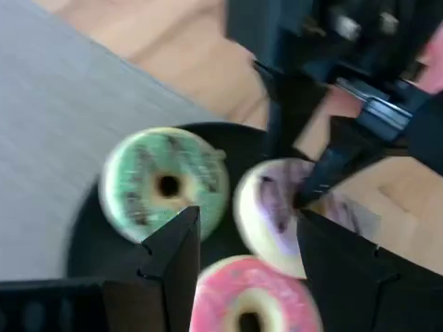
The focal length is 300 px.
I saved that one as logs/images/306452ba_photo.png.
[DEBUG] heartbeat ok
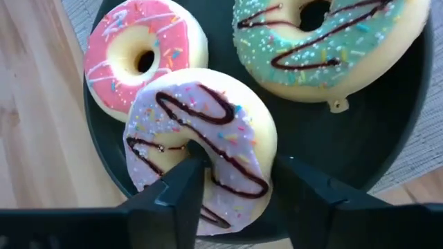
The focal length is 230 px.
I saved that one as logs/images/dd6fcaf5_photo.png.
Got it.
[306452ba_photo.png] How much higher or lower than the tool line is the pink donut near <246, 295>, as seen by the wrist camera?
7.0 centimetres down
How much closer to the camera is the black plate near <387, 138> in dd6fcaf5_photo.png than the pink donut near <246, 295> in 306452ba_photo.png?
6.4 centimetres
